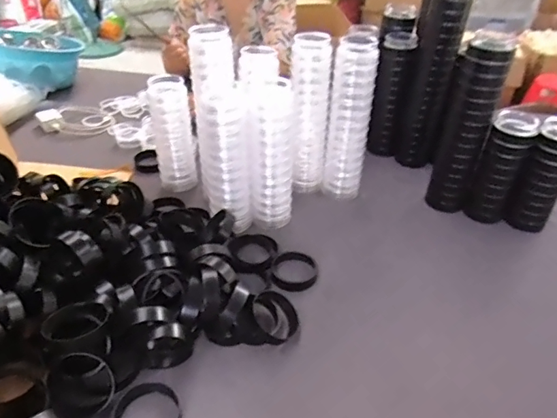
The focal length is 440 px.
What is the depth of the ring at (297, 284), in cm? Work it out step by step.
Opposite edges: (270, 271), (318, 271)
Physical size ~ 7.0 cm
Size in pixels = 318 - 270 = 48 px
Distance = focal length * physical size / size in pixels = 440 * 7.0 / 48 = 64.2 cm
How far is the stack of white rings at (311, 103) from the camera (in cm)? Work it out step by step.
Opposite edges: (313, 31), (305, 192)
Physical size ~ 28.2 cm
Size in pixels = sqrt((313 - 305)**2 + (192 - 31)**2) = 161 px
Distance = focal length * physical size / size in pixels = 440 * 28.2 / 161 = 77.1 cm
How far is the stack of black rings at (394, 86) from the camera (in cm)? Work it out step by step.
Opposite edges: (402, 31), (374, 154)
Physical size ~ 25.9 cm
Size in pixels = sqrt((402 - 374)**2 + (154 - 31)**2) = 126 px
Distance = focal length * physical size / size in pixels = 440 * 25.9 / 126 = 90.4 cm
